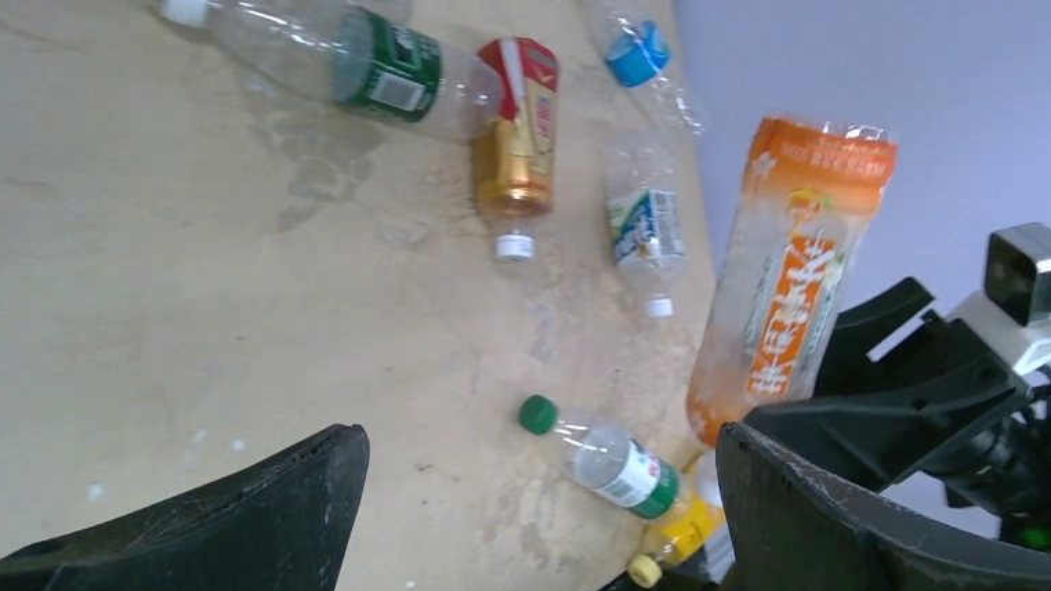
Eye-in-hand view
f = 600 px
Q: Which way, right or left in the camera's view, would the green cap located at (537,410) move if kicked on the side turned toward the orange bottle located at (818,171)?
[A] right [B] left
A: [B]
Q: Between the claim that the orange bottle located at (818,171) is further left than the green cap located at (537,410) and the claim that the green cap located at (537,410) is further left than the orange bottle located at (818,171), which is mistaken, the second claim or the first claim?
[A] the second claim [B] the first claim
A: [B]
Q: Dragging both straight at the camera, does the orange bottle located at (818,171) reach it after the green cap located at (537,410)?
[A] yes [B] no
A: [B]
